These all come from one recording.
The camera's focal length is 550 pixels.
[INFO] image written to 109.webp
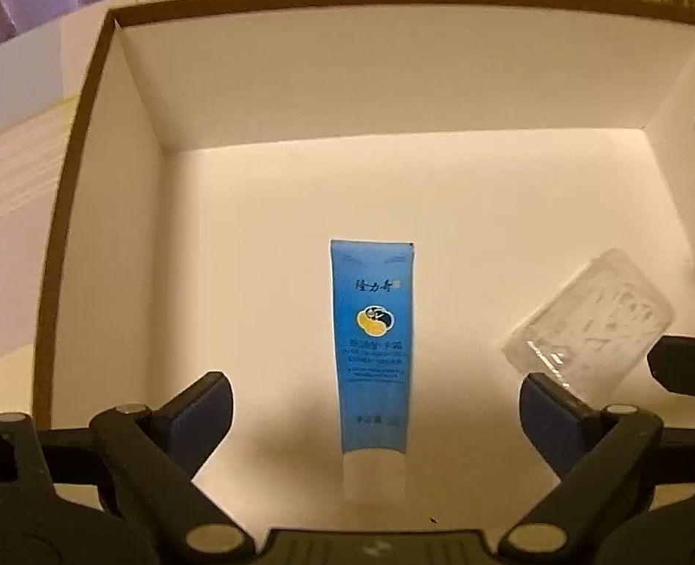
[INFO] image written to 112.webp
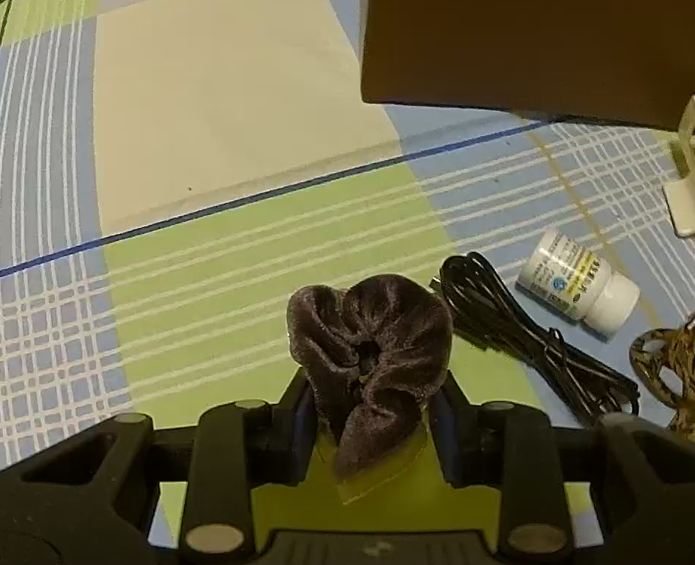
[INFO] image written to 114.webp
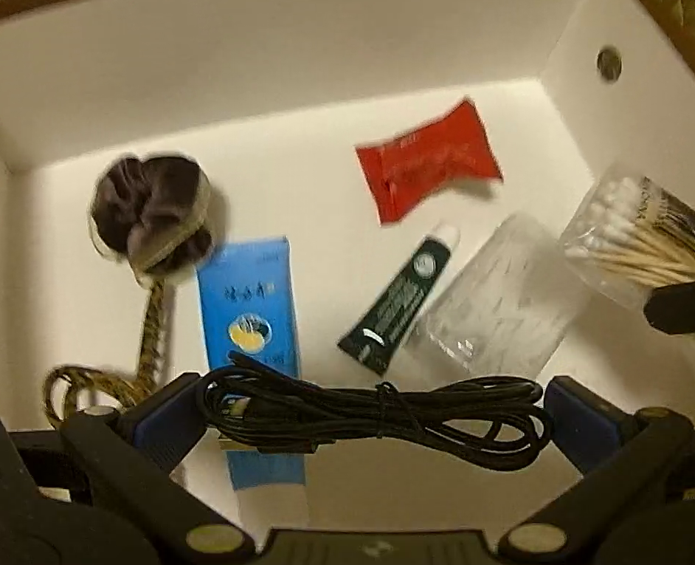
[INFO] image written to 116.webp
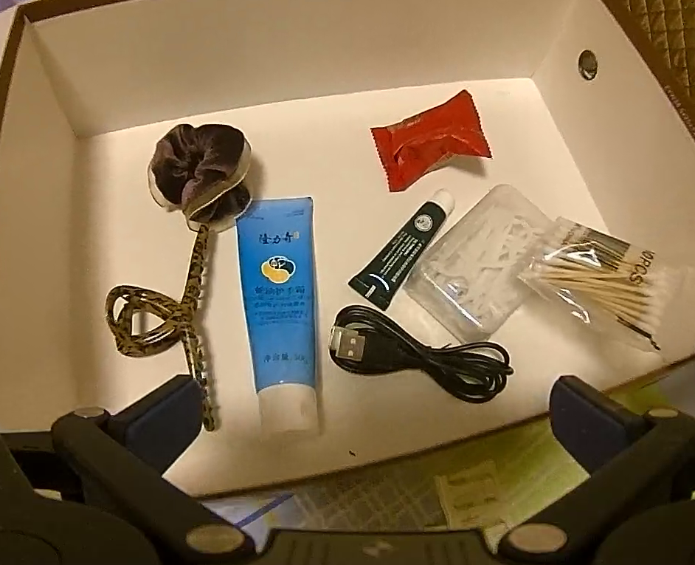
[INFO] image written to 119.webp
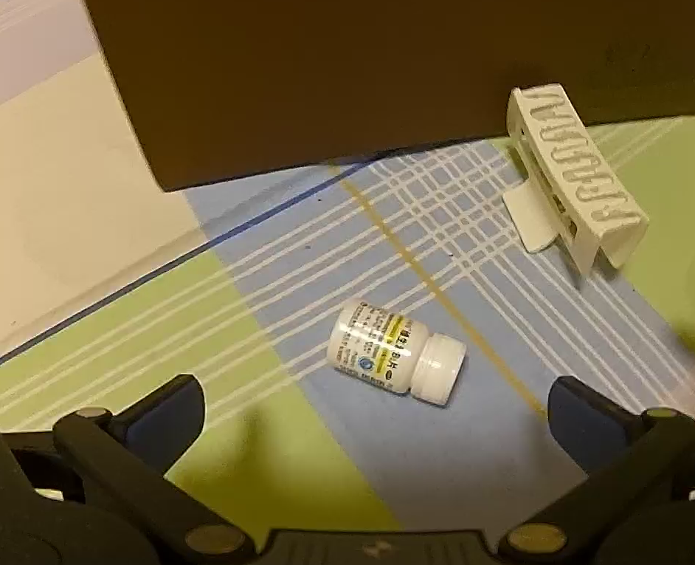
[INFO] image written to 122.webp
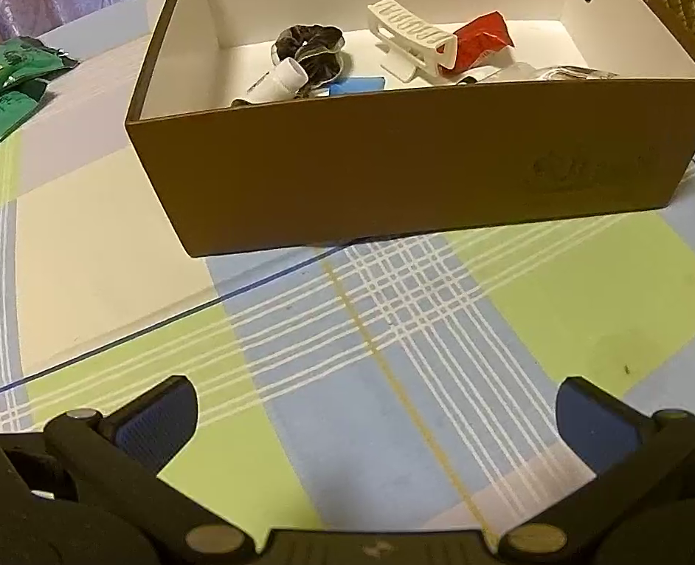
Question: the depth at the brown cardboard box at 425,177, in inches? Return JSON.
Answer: {"answer_in": 11.7}

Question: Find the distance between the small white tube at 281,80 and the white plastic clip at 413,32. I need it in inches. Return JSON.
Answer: {"answer_in": 4.3}

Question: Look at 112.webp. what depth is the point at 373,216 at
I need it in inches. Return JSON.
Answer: {"answer_in": 9.2}

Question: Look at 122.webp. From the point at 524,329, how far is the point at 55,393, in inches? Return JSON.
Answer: {"answer_in": 11.3}

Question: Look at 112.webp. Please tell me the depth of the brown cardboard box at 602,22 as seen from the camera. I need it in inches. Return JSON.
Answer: {"answer_in": 8.0}

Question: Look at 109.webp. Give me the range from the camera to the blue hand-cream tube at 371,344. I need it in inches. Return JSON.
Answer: {"answer_in": 10.4}

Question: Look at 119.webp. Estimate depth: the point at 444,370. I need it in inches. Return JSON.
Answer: {"answer_in": 7.3}

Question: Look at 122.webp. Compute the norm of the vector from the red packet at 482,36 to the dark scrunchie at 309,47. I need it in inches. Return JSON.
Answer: {"answer_in": 5.5}

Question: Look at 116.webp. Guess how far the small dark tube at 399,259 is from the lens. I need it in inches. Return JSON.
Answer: {"answer_in": 11.7}

